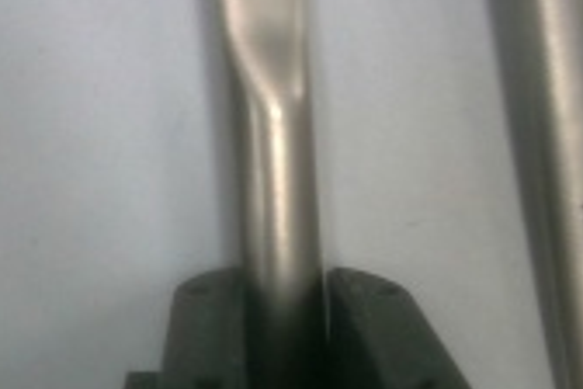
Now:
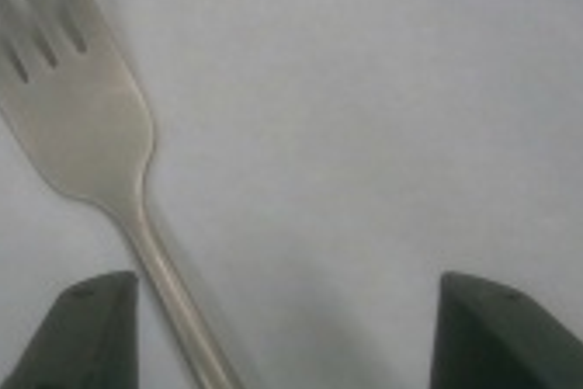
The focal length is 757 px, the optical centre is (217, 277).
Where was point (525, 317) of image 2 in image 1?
on the gripper
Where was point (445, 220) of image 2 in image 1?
out of view
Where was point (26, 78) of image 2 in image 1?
out of view
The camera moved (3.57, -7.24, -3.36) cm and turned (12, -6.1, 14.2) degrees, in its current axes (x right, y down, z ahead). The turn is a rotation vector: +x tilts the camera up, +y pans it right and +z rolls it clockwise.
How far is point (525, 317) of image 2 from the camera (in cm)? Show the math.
Match in image 1: it moves with the camera, so can't triangulate
Depth ≈ 8.4 cm
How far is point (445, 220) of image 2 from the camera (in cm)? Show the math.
Match in image 1: out of view, so can't triangulate
Depth ≈ 13.8 cm
